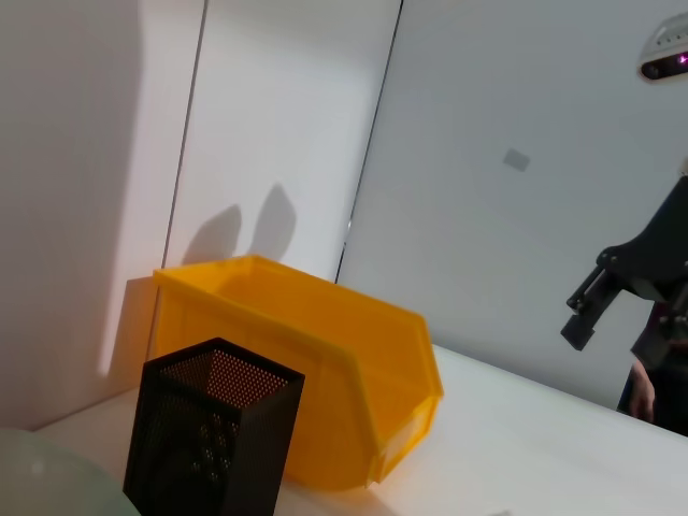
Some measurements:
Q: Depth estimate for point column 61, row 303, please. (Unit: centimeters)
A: Around 47.1 cm.
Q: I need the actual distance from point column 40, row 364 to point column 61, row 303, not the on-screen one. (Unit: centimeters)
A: It comes to 4.6 cm.
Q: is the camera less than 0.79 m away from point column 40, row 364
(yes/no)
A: yes
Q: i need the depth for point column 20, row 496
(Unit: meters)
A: Maybe 0.358 m.
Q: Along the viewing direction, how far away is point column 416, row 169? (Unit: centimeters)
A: Close to 85.5 cm.
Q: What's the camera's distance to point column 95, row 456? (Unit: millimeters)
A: Around 467 mm.
